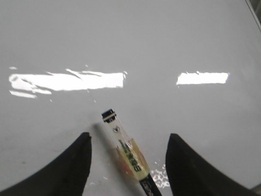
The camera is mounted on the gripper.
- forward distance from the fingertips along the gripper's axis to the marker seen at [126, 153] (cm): 8
